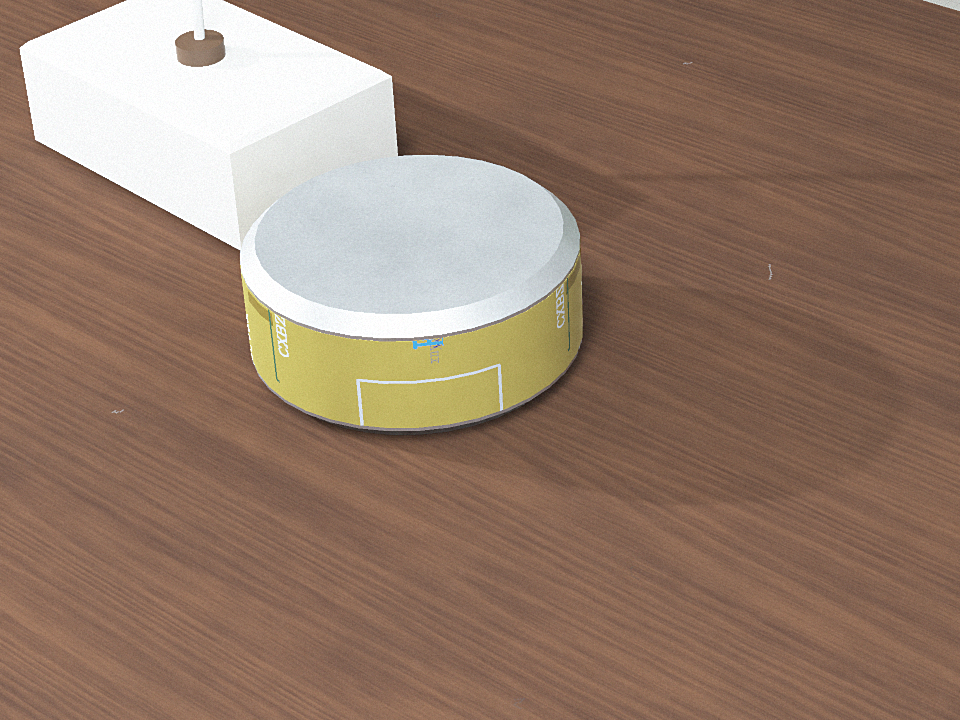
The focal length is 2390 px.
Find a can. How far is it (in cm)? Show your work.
Position in the image: (413, 294)
Endpoints: (246, 311), (581, 278)
Size in the image = √((581 - 246)² + (311 - 278)²) = 337 px
Real size ≈ 8.3 cm
Distance = focal length · real size / size in the image = 2390 · 8.3 / 337 = 58.9 cm
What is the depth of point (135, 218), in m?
0.676
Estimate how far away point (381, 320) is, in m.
0.562
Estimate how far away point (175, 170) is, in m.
0.661
